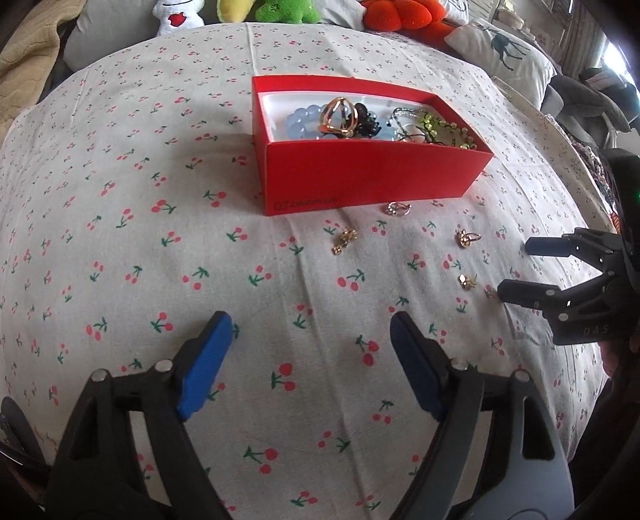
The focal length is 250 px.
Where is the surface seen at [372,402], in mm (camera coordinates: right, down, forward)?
(31, 73, 102)

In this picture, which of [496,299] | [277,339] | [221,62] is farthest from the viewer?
[221,62]

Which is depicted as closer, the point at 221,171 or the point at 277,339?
the point at 277,339

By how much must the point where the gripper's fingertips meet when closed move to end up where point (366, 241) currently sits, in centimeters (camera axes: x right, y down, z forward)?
(3.6, -4.1, 2.2)

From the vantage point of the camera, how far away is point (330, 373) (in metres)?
0.108

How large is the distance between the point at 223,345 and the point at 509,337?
0.181 meters

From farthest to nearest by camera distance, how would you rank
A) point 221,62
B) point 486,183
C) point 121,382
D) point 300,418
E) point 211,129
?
1. point 221,62
2. point 486,183
3. point 211,129
4. point 300,418
5. point 121,382

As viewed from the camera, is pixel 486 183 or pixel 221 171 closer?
pixel 221 171

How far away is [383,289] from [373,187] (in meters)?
0.066

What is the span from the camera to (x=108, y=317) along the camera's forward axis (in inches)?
3.98

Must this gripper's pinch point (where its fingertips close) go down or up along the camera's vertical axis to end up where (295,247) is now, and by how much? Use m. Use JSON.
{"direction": "up", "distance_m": 0.038}

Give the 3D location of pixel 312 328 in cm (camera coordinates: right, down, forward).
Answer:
(0.2, 3.8, 12.0)

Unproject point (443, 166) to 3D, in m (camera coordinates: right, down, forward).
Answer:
(0.096, -0.061, 0.149)

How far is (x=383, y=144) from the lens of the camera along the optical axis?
122 mm

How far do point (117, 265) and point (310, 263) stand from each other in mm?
118

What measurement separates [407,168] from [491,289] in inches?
4.30

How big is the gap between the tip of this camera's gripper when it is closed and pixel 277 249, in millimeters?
42

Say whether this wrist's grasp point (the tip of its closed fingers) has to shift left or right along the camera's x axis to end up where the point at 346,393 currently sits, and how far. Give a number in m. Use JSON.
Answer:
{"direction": "right", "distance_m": 0.018}

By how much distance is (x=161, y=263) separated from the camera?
4.77 inches

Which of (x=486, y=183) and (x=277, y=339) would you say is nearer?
(x=277, y=339)

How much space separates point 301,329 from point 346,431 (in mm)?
56

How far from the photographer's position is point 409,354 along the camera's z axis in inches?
3.39

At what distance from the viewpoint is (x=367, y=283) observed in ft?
0.458

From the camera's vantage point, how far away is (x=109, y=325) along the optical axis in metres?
0.100

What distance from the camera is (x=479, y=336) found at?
4.94 inches

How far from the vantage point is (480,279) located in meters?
0.150

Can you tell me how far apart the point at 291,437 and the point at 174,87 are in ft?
1.153
